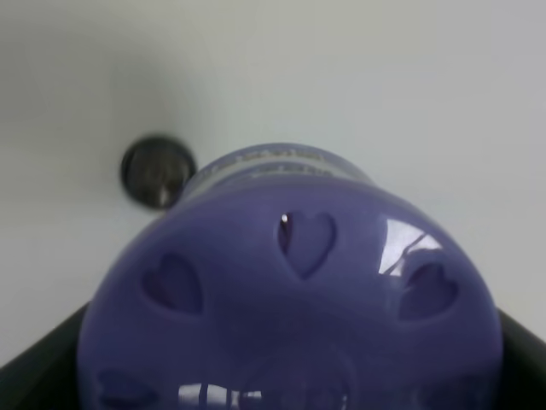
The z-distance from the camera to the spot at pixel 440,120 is 26.3cm.
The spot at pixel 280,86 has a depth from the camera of 24.7cm.
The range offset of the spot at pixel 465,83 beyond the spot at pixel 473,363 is 17.1cm.
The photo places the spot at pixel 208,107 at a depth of 24.1cm.
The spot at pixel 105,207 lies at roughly 23.5cm from the camera.
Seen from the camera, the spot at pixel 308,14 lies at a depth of 24.7cm.
